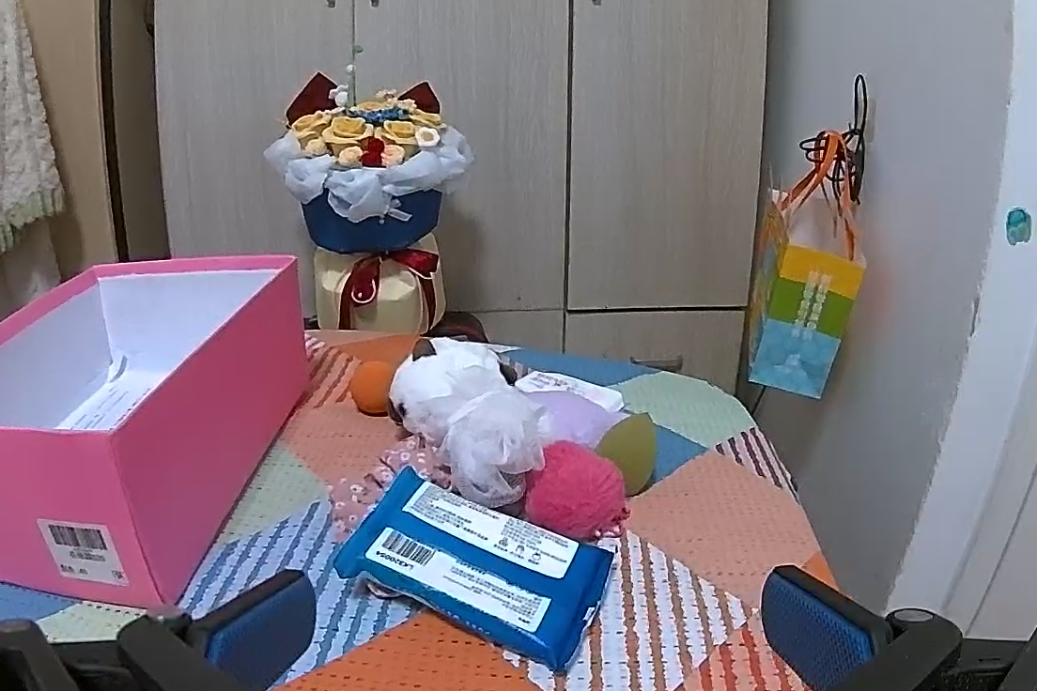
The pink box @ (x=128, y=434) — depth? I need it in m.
0.285 m
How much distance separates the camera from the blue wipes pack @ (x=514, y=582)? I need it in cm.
33.2 cm
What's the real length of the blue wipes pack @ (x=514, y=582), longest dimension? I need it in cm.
12.4 cm
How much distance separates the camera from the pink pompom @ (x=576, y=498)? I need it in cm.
38.0 cm
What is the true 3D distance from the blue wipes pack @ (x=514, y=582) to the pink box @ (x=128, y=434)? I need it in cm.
19.8 cm
